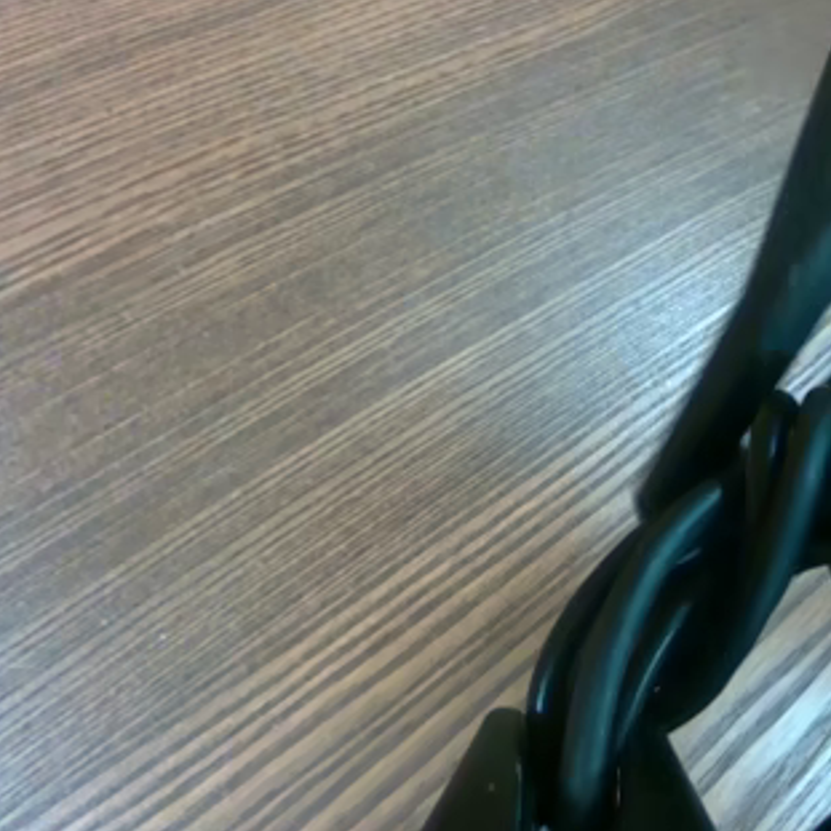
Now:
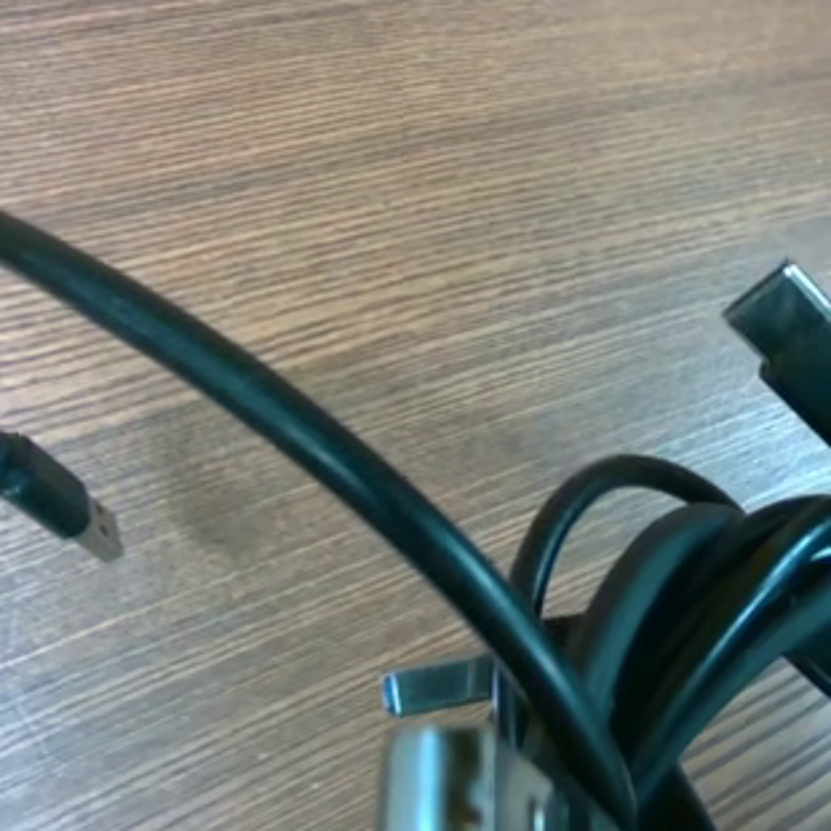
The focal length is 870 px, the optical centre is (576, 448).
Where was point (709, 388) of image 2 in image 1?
[467, 225]
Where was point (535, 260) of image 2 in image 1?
[270, 138]
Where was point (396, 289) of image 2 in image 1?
[138, 188]
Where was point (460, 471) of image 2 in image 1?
[239, 339]
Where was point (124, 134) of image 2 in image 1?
out of view
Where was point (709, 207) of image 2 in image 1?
[433, 60]
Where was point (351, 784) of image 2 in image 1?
[196, 629]
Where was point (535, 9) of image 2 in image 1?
out of view
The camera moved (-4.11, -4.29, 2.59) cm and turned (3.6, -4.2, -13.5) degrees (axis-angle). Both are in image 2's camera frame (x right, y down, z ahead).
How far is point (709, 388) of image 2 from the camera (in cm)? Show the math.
Same point in image 1: (467, 225)
Lens distortion: small
With the camera's turn undone = (467, 225) rotated by (-3.6, 4.2, 13.5) degrees = (579, 271)
Disparity in x = 579 − 709 = -130 px
Pixels from centre = 579 − 576 = 3 px
Depth = (focal length × move right − pixels from centre × move ahead) ÷ disparity = (870 × (-4.11) − 3 × 2.59) ÷ (-130) = (-3575.7 − 7.77) ÷ (-130) = -3583.47 ÷ (-130) = 27.6 cm
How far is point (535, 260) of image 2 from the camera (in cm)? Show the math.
Same point in image 1: (270, 138)
Lens distortion: small
With the camera's turn undone = (270, 138) rotated by (-3.6, 4.2, 13.5) degrees = (416, 151)
Disparity in x = 416 − 535 = -119 px
Pixels from centre = 416 − 576 = -160 px
Depth = (focal length × move right − pixels from centre × move ahead) ÷ disparity = (870 × (-4.11) − (-160) × 2.59) ÷ (-119) = (-3575.7 − (-414.4)) ÷ (-119) = -3161.3 ÷ (-119) = 26.6 cm
